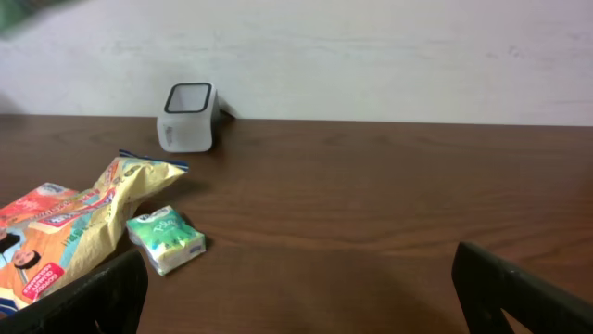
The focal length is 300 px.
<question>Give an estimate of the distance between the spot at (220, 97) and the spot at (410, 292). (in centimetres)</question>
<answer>~49.6 cm</answer>
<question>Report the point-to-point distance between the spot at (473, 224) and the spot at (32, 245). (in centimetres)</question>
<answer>~44.2 cm</answer>
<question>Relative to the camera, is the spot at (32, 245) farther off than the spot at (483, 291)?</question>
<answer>yes</answer>
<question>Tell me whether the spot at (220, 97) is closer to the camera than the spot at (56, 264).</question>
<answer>no</answer>
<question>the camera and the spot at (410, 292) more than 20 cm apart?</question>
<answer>yes</answer>
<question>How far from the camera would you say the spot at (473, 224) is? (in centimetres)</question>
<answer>~34.2 cm</answer>
